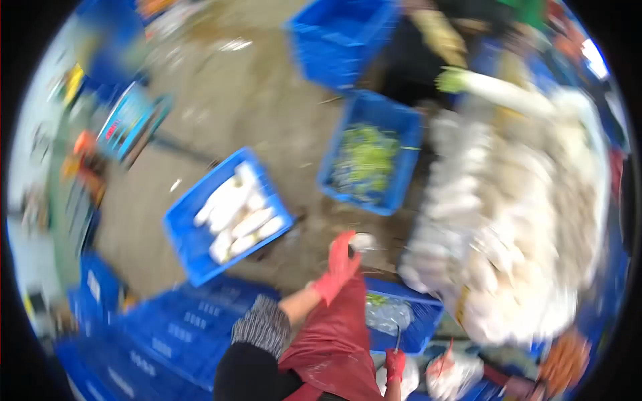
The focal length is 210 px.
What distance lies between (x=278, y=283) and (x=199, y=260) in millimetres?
613

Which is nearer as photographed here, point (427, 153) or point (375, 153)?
point (427, 153)

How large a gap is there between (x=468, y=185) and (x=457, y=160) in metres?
0.166

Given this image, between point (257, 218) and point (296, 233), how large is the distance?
0.404 metres

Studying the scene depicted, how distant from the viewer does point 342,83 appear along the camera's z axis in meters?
1.077

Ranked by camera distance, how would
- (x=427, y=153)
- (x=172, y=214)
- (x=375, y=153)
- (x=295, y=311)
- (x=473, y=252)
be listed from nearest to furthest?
(x=295, y=311)
(x=473, y=252)
(x=172, y=214)
(x=427, y=153)
(x=375, y=153)

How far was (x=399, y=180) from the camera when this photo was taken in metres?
1.050

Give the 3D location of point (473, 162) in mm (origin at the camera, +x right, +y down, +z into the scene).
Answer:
(652, -177, 693)

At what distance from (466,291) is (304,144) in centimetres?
113.9

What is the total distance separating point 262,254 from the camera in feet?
4.113

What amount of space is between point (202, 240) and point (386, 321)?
123.6cm

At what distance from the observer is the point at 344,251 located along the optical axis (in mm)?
536

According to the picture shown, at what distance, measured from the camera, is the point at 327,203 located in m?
1.167

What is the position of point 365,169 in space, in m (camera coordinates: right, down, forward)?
(0.265, -0.208, 1.226)

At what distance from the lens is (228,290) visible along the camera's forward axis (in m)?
1.036

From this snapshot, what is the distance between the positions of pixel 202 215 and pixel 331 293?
34.99 inches

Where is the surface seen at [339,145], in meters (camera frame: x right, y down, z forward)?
(0.100, -0.343, 1.170)

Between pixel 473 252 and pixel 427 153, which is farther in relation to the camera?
pixel 427 153

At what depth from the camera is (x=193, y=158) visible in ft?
4.590

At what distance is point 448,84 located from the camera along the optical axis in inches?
15.45

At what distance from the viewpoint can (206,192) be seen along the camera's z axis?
923 millimetres

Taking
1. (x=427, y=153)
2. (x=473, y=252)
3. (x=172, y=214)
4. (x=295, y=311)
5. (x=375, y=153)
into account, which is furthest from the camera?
(x=375, y=153)

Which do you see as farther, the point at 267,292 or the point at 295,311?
the point at 267,292
